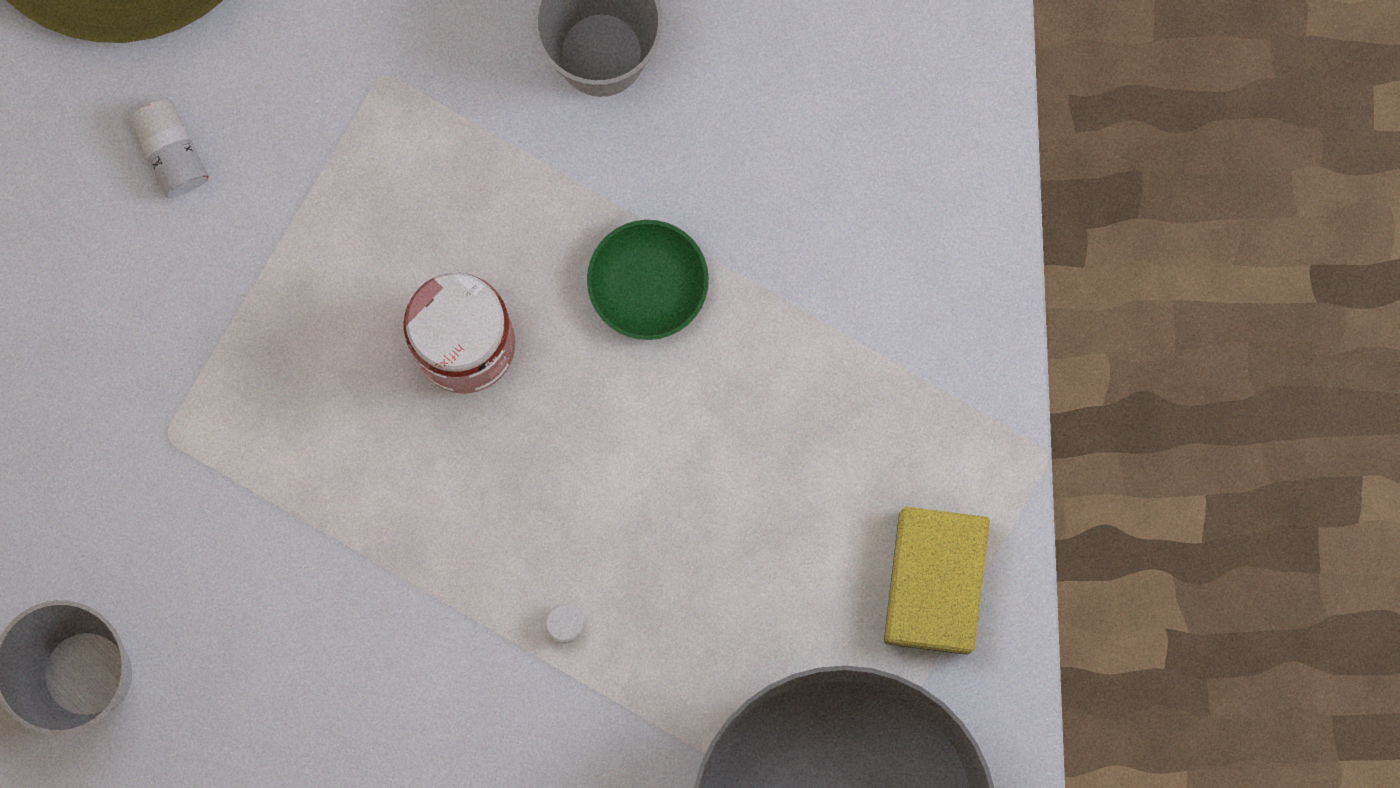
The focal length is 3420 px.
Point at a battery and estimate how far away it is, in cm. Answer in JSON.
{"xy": [168, 148], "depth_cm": 235.5}
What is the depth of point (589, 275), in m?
2.36
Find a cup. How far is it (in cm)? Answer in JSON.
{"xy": [62, 667], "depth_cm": 233.9}
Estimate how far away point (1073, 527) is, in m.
3.00
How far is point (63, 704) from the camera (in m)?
2.34
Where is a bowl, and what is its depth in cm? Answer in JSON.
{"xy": [647, 279], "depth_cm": 237.4}
